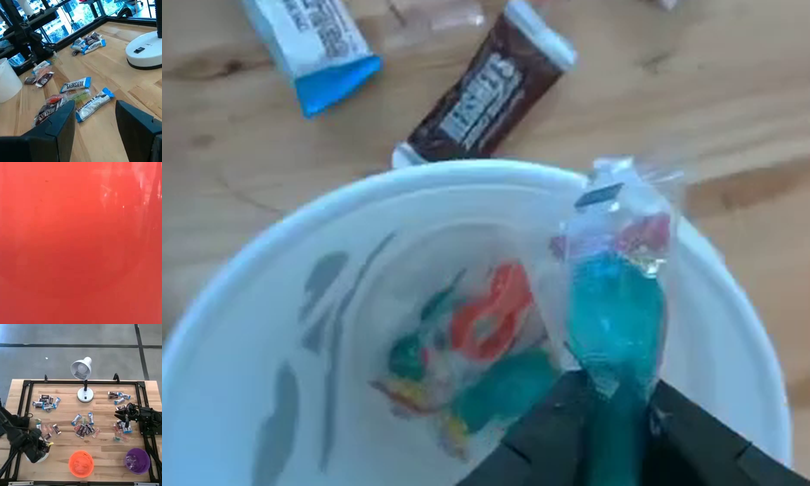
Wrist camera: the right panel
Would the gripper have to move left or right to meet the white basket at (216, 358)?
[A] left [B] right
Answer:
[A]
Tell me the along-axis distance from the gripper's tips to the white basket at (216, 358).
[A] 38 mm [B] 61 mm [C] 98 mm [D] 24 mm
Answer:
[D]
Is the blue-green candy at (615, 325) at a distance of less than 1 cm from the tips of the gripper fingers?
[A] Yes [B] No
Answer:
[B]
